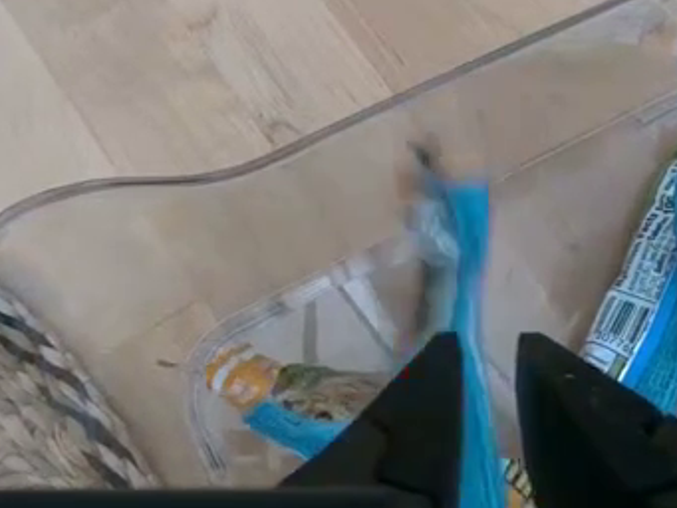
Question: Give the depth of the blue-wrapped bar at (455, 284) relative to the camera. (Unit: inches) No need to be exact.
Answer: 9 in

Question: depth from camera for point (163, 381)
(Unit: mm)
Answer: 214 mm

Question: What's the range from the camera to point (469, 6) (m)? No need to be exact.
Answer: 0.25 m

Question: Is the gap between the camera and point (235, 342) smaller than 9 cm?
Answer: No

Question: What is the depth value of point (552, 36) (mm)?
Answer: 245 mm

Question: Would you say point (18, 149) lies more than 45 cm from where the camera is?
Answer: No

